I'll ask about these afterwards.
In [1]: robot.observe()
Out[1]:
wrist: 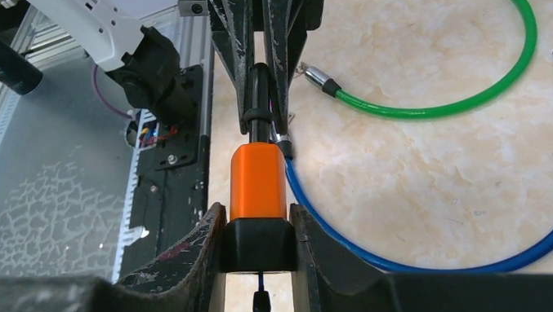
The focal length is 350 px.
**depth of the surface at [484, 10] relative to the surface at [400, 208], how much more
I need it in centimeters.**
10 cm.

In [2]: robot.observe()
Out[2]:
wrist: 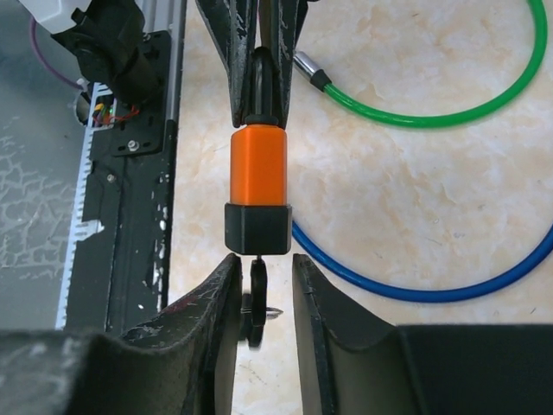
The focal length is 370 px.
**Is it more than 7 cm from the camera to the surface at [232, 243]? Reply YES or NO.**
YES.

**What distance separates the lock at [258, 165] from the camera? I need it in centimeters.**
12 cm.

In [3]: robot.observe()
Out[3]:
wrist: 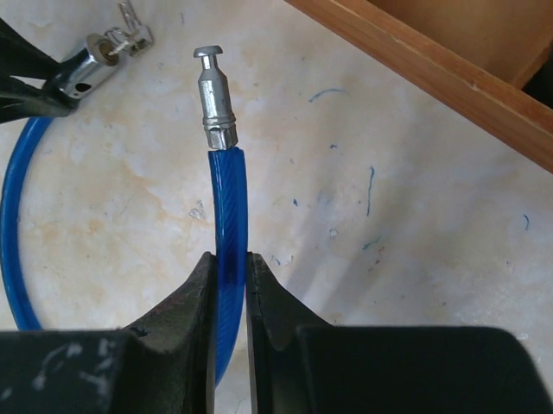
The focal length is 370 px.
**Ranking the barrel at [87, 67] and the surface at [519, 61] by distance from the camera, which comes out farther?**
The barrel at [87, 67].

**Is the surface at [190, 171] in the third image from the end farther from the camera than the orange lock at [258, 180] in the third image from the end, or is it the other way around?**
The surface at [190, 171] in the third image from the end.

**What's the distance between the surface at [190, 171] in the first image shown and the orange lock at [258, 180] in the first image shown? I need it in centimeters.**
41 cm.

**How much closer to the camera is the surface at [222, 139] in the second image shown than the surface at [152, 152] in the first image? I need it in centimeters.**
8 cm.

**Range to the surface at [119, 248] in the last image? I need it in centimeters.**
25 cm.

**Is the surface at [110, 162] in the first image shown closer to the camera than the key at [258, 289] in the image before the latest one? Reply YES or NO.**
NO.

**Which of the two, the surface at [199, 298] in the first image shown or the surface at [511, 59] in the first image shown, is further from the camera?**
The surface at [511, 59] in the first image shown.

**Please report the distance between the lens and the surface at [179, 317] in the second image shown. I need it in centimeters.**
8 cm.

